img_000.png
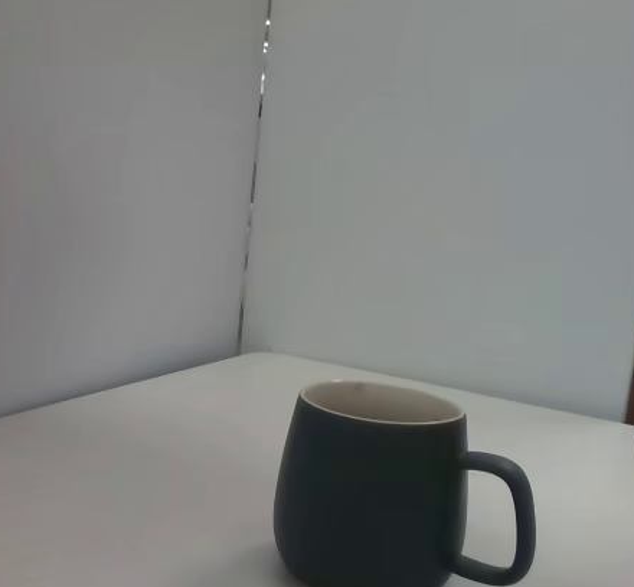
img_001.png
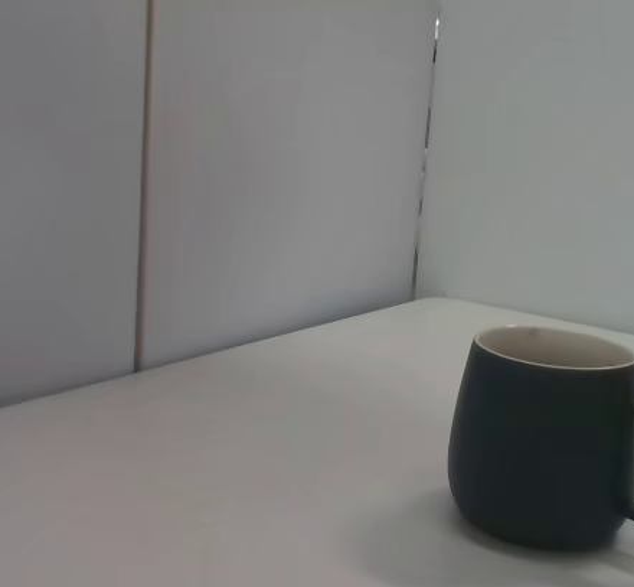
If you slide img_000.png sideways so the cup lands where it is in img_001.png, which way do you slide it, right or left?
Right

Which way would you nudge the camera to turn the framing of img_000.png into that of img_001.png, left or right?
Left

